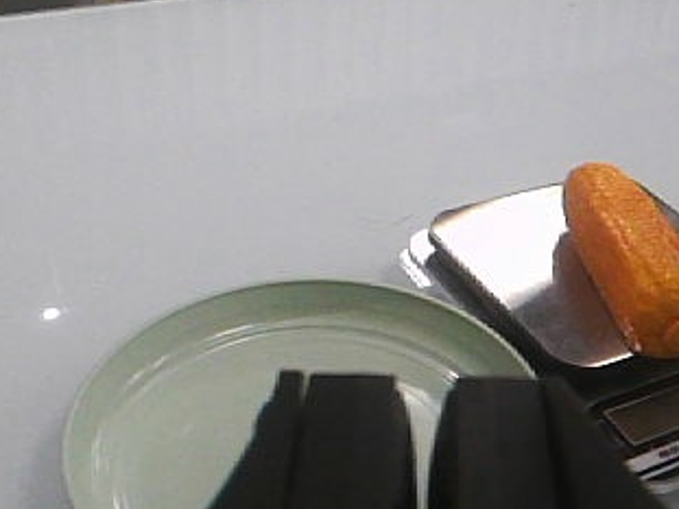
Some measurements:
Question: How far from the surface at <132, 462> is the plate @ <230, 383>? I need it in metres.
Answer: 0.063 m.

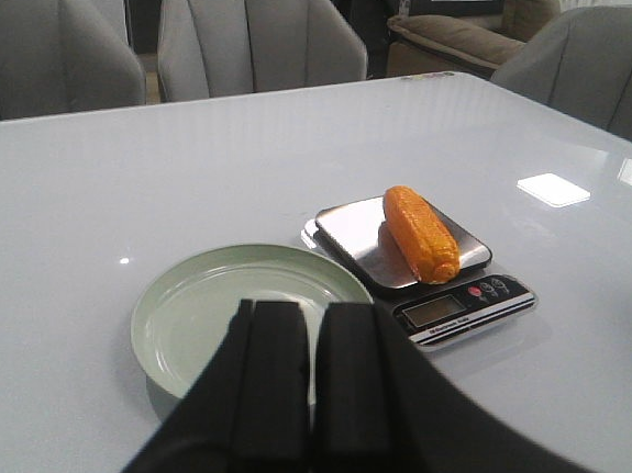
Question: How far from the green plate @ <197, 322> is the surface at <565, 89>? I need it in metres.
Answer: 0.954 m.

